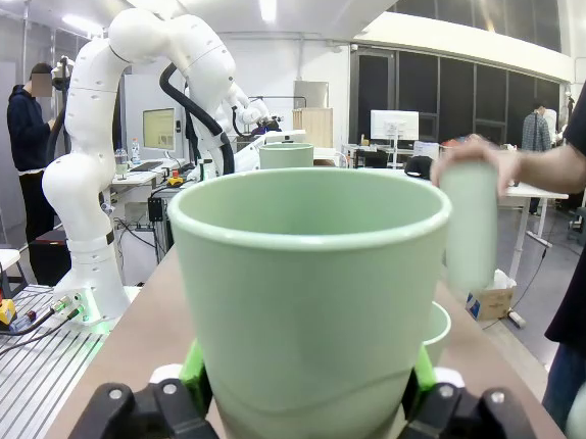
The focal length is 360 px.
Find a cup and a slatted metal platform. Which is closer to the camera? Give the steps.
Cup: at (308, 284), depth ≈ 7.2 cm
Slatted metal platform: at (6, 415), depth ≈ 47.2 cm
Compare the depths: 7.2 < 47.2
Closer to the camera: cup
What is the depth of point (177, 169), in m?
2.69
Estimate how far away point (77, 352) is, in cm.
68.2
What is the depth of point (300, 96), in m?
5.05
